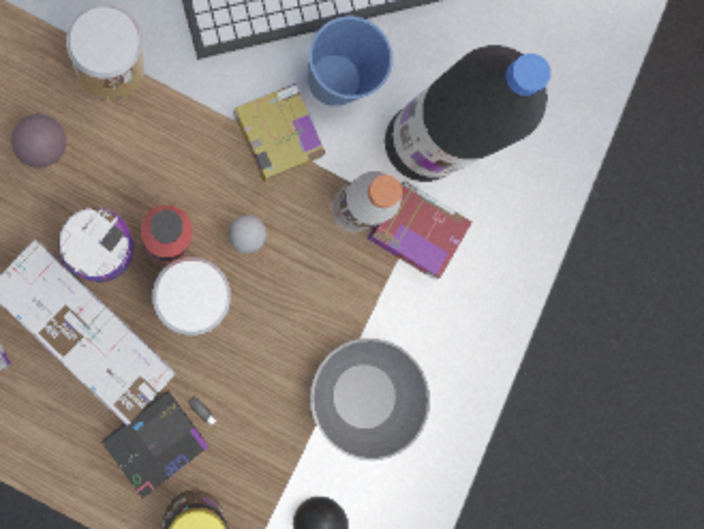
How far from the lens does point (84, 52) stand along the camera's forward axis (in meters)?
0.89

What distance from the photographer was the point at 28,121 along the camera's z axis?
935mm

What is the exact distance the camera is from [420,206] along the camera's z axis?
1.03 meters

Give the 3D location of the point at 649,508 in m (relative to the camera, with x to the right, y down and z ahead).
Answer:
(0.549, 0.455, 1.953)

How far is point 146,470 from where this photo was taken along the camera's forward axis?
965mm

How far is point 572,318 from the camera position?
1945 millimetres

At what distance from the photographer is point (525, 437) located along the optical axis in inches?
75.34

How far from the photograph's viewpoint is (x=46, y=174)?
38.75 inches

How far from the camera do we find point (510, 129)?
0.82m

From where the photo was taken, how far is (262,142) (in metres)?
1.00

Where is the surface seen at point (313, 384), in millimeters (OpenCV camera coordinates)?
(-42, 121, 994)

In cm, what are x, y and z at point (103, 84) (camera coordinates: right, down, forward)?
(-24.7, -17.8, 92.3)
